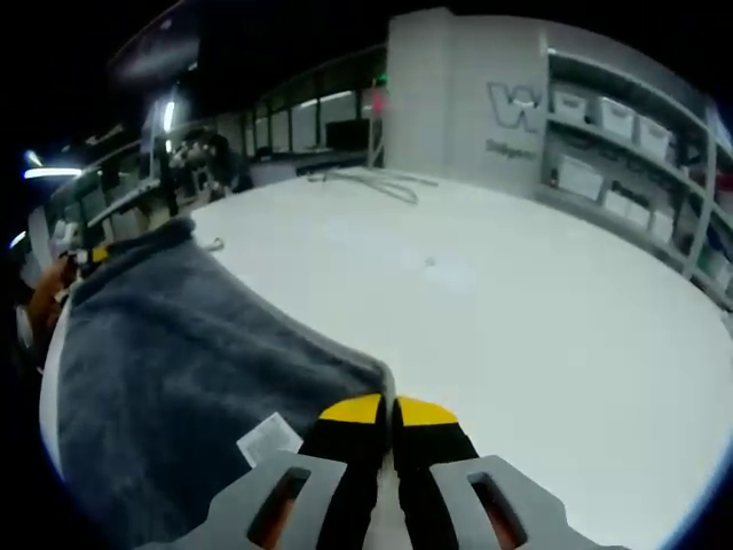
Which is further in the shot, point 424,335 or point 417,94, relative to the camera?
point 417,94

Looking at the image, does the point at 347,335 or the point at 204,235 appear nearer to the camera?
the point at 347,335

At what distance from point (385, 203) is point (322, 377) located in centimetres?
40.4

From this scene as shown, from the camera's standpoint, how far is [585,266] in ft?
0.917

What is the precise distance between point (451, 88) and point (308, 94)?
3122 mm

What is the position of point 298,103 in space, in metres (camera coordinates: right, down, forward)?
(-1.674, -3.641, 3.635)

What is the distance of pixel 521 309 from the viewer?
20.0 centimetres

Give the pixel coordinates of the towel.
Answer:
[172,368]

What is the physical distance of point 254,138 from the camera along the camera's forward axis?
190.09 inches

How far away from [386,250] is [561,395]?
0.240 metres

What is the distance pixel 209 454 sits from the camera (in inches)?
3.03

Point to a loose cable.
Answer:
[367, 181]

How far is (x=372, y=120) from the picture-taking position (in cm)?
224.3

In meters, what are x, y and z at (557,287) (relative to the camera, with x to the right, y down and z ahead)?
(0.205, 0.002, 0.232)

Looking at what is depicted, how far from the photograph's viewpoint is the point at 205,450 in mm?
78

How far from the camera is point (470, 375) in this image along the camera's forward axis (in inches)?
5.73

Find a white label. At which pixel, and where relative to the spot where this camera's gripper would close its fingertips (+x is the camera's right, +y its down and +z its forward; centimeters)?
[269, 438], offset (-6.8, 2.2, -3.2)

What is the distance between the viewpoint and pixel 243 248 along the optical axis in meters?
0.304

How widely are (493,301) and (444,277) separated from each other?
5.6 cm

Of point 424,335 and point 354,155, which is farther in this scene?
point 354,155
